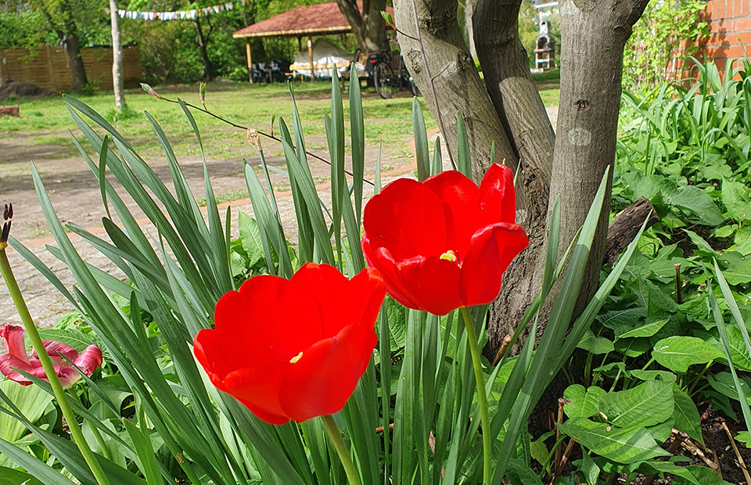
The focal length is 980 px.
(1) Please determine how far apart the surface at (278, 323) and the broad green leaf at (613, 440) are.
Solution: approx 199 millimetres
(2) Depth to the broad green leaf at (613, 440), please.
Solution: Roughly 549 millimetres from the viewpoint.
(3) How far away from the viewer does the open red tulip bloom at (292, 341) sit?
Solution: 525 millimetres.
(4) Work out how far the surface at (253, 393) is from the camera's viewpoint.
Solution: About 518 millimetres from the camera.
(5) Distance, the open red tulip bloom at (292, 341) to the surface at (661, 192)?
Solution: It comes to 264 millimetres.
